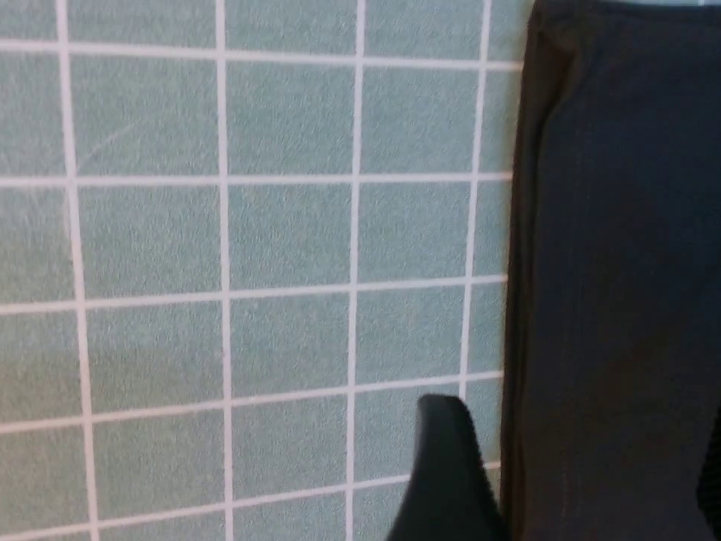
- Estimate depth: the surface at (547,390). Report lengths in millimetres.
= 283
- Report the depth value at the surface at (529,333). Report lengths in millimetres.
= 274
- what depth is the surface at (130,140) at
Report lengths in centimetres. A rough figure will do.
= 21
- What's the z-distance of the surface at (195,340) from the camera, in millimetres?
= 234
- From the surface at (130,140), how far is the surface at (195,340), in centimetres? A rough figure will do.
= 7
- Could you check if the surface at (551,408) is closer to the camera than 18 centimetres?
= nope
